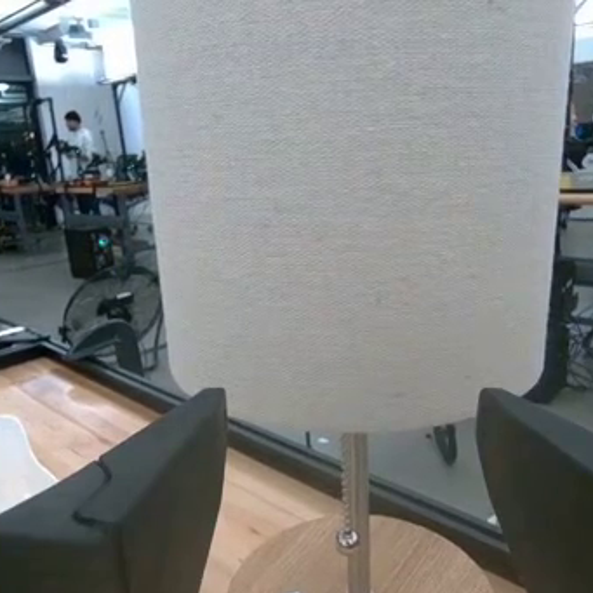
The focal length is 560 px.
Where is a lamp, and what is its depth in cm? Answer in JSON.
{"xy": [352, 211], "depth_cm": 17.9}
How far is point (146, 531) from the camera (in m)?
0.063
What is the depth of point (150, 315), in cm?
277.2
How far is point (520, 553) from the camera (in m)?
0.090
